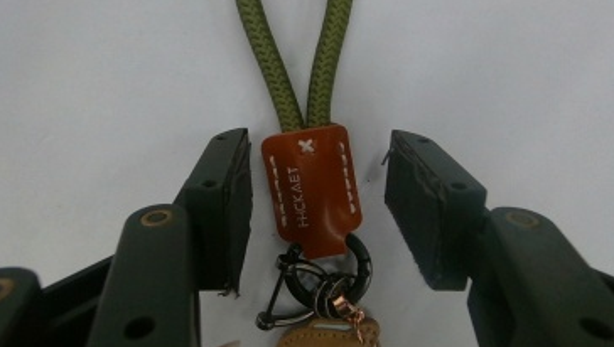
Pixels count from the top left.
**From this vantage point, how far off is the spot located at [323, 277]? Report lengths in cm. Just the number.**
11.8

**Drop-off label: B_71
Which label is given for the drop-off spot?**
B_71

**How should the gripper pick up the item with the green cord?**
Close the jaws gently on the sides of the brown tag so its surface isn't scuffed.

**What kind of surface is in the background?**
It is a plain, pale surface that looks white or light grey.

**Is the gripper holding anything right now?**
No, its jaws are open on either side of the brown tag without gripping it.

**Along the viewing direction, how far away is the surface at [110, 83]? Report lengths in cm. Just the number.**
10.9

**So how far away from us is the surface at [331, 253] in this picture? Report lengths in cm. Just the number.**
11.3

